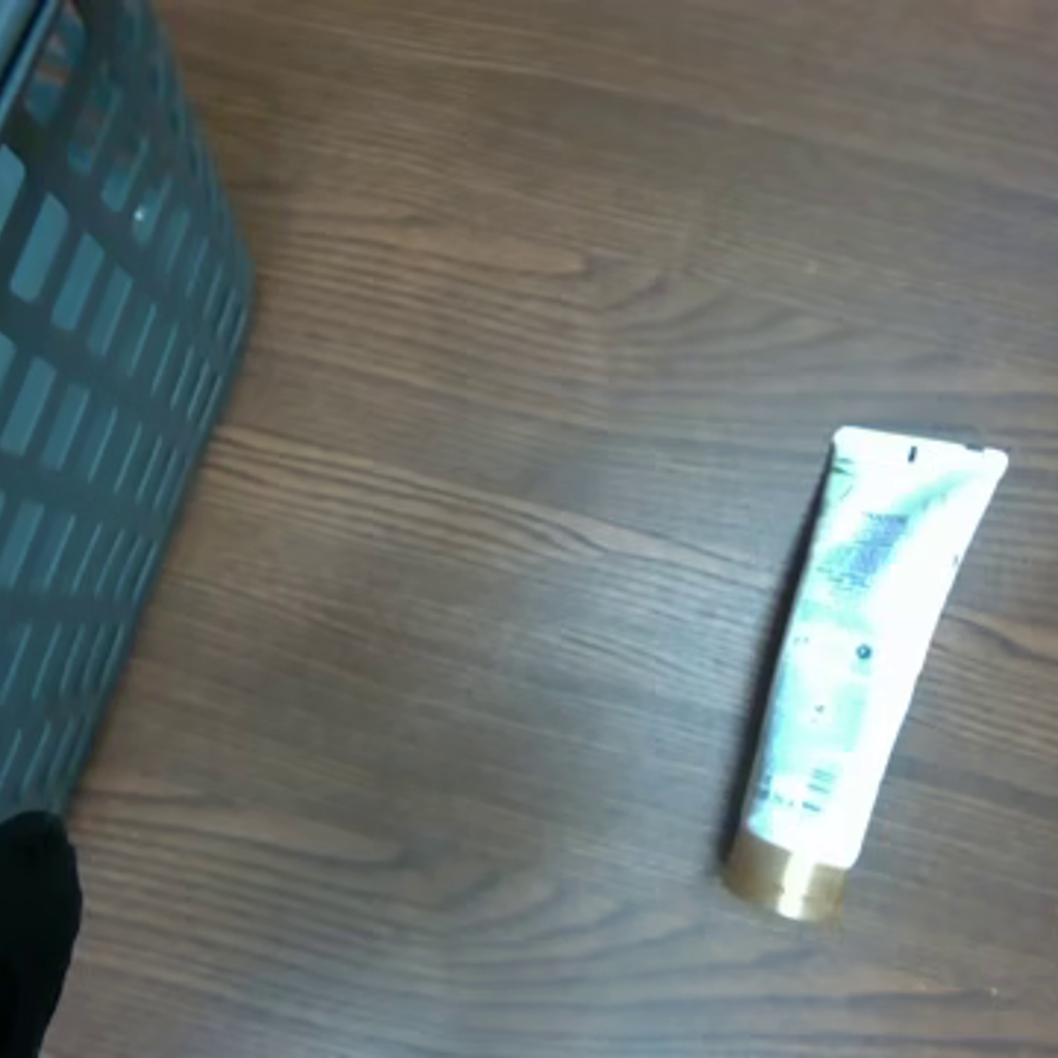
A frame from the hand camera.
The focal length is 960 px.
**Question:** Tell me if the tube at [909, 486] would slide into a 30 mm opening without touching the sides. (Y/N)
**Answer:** N.

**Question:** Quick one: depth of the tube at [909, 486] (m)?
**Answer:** 0.424 m.

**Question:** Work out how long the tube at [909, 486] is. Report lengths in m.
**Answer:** 0.215 m.

